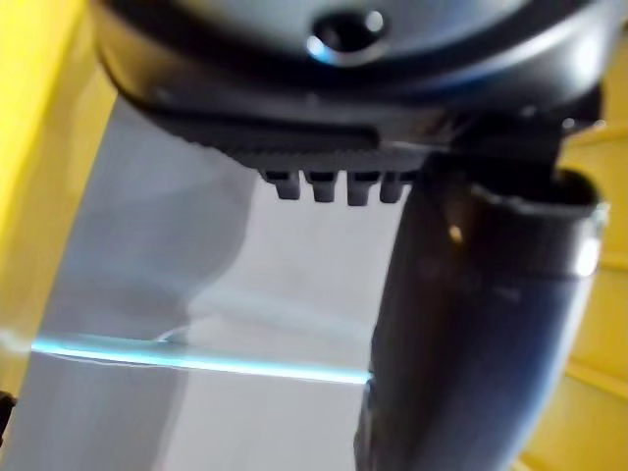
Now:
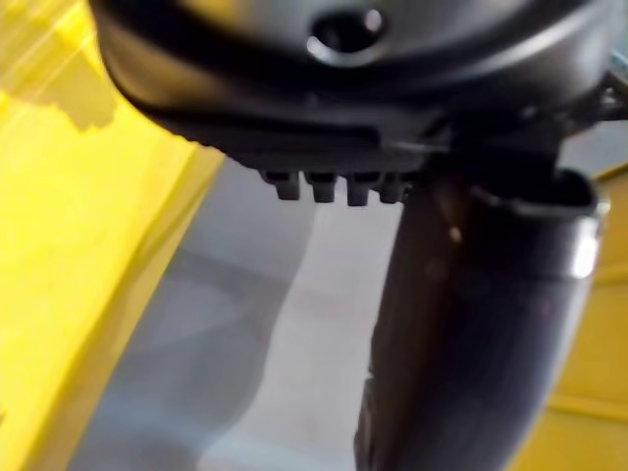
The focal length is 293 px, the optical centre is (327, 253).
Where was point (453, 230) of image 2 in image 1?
on the gripper
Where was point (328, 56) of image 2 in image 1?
moved
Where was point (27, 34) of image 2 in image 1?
out of view
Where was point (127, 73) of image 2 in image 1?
on the gripper
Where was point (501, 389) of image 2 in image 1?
on the gripper
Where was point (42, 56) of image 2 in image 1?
out of view
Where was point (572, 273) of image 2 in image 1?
on the gripper
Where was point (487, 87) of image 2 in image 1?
on the gripper
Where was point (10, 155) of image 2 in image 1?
out of view
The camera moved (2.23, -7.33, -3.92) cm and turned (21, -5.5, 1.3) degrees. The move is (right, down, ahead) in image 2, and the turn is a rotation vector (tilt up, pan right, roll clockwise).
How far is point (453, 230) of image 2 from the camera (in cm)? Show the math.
In image 1: it moves with the camera, so can't triangulate
Depth ≈ 4.9 cm
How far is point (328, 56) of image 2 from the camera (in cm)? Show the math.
In image 1: it moved, so can't triangulate
Depth ≈ 4.4 cm
